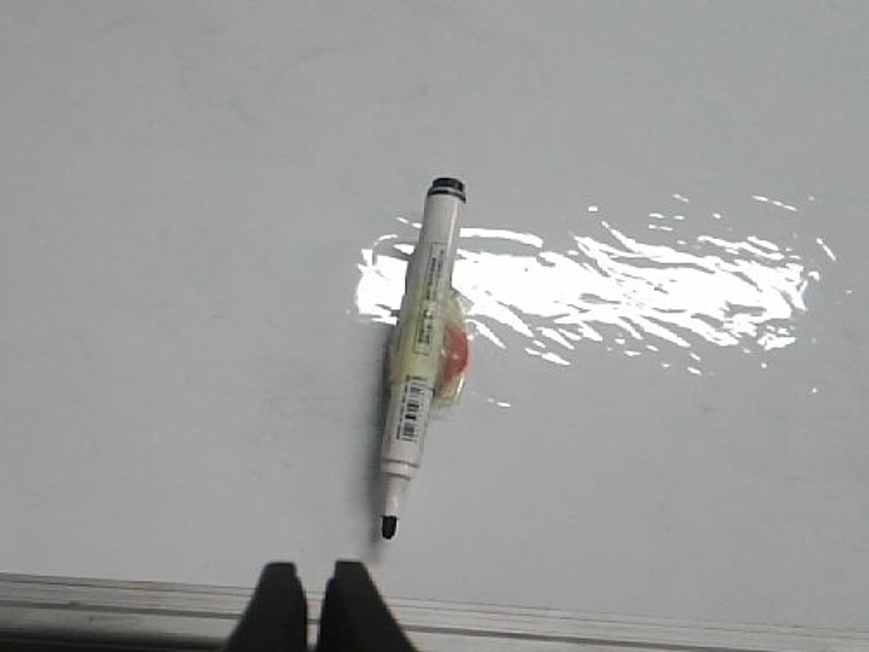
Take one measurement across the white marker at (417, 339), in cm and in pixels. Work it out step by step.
Real size ≈ 13.7 cm
Edge pixels: (389, 537), (441, 179)
Size in pixels = √((441 - 389)² + (537 - 179)²) = 362 px
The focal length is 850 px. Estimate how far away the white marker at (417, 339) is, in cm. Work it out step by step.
Distance = focal length × real size / size in pixels = 850 × 13.7 / 362 = 32.2 cm
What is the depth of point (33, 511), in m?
0.299
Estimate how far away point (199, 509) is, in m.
0.303
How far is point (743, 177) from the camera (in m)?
0.365
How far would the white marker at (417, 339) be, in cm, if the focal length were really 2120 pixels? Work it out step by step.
Distance = focal length × real size / size in pixels = 2120 × 13.7 / 362 = 80.2 cm
